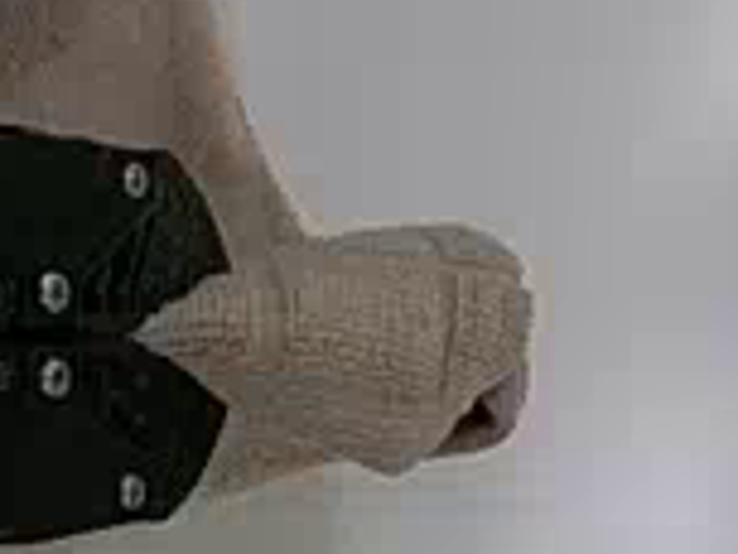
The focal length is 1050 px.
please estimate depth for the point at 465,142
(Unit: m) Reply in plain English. The point at 465,142 is at a depth of 0.481 metres.
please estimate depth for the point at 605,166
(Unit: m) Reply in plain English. The point at 605,166 is at a depth of 0.527 metres.
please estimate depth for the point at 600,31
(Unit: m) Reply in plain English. The point at 600,31 is at a depth of 0.574 metres.
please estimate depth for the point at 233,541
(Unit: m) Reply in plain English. The point at 233,541 is at a depth of 0.348 metres.
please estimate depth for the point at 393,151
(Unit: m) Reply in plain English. The point at 393,151 is at a depth of 0.458 metres.
